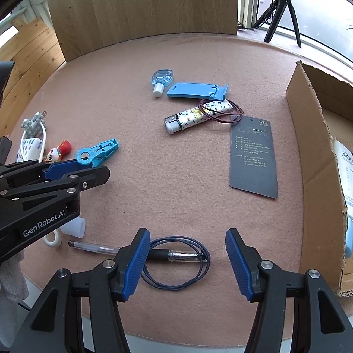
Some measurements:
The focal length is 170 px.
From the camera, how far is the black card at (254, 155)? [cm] 16.0
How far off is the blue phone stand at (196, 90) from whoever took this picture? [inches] 7.7
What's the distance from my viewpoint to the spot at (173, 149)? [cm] 17.6
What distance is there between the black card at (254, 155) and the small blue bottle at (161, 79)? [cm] 16.2
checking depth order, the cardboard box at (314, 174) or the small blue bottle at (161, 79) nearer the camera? cardboard box
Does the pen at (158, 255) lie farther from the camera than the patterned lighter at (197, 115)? No.
